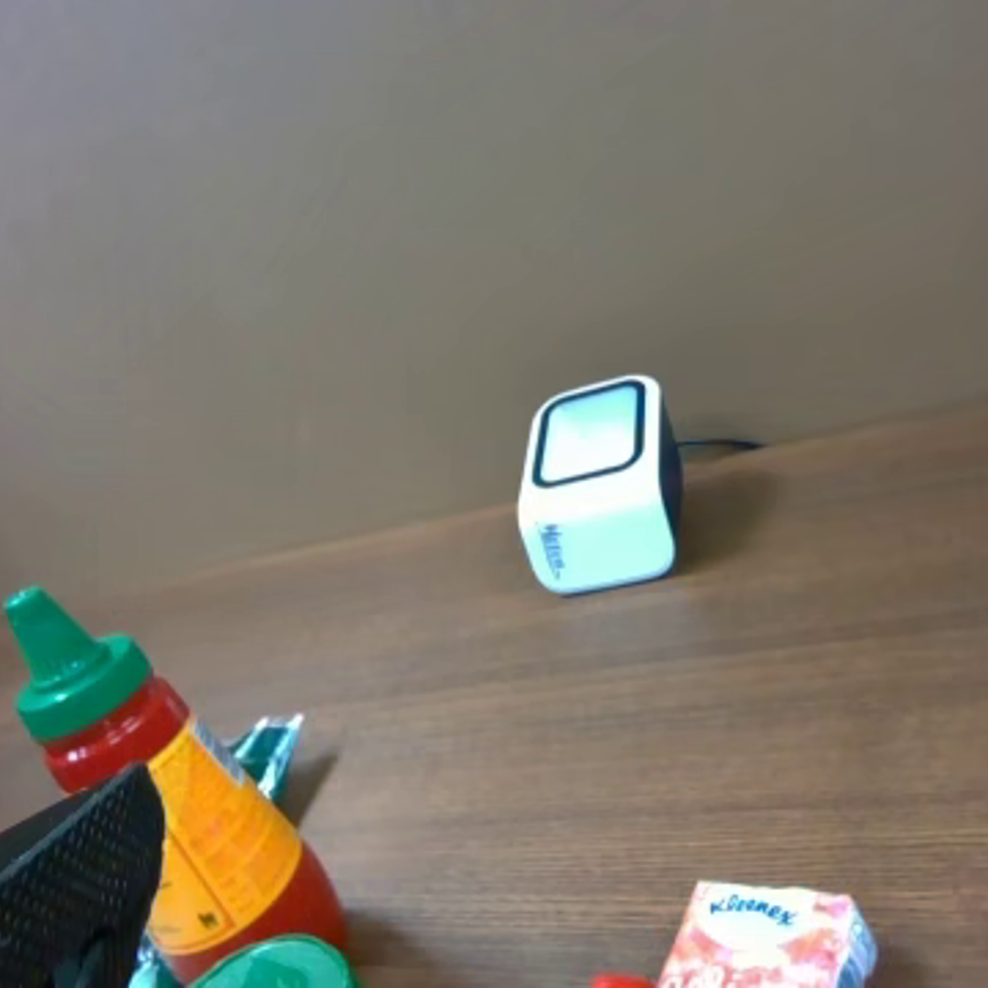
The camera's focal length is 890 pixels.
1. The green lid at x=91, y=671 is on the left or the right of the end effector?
Left, judging by the image.
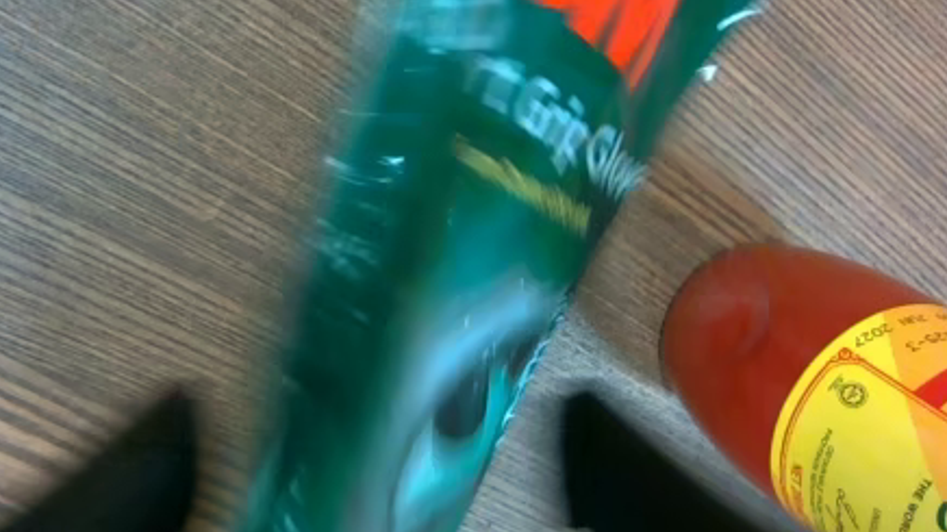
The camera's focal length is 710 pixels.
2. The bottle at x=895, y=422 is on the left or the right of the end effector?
Right, judging by the image.
